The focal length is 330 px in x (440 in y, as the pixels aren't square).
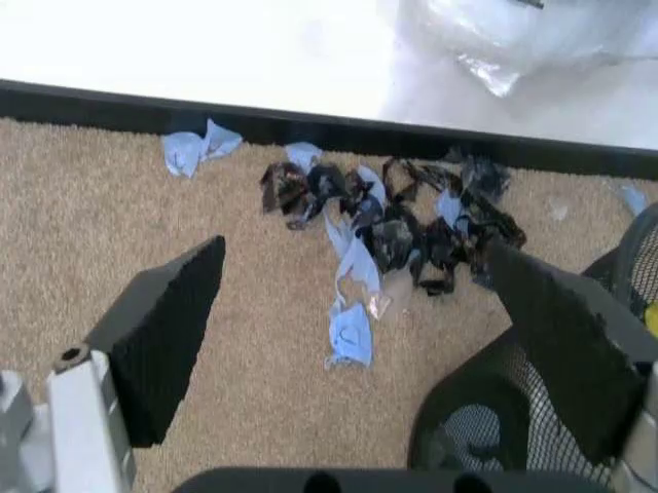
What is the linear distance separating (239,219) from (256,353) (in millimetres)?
139

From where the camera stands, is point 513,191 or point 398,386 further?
point 513,191

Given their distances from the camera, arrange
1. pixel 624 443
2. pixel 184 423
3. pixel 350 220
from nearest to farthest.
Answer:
pixel 624 443 → pixel 184 423 → pixel 350 220

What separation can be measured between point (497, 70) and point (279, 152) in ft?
0.950

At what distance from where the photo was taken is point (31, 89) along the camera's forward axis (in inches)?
16.32

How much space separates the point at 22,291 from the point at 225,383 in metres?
0.246

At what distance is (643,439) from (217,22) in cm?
41.1

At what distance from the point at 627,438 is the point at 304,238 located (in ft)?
1.293

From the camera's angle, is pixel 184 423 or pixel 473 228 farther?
pixel 473 228

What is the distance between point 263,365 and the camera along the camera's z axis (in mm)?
388

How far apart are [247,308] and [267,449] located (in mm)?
123

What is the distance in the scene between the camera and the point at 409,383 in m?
0.409

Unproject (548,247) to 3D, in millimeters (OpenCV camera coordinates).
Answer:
(339, -4, 512)

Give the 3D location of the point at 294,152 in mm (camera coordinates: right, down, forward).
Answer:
(-50, -106, 484)

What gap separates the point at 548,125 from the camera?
0.497 m

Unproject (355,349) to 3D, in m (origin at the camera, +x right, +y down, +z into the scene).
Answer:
(0.033, 0.092, 0.410)

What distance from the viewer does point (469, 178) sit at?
20.46 inches

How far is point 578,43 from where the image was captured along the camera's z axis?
0.979 ft

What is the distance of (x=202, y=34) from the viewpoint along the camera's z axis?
14.65 inches

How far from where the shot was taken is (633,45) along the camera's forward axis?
12.81 inches

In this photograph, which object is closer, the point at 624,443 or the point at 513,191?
the point at 624,443

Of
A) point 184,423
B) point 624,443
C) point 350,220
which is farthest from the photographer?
point 350,220

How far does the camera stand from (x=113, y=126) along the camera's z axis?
45.6 centimetres
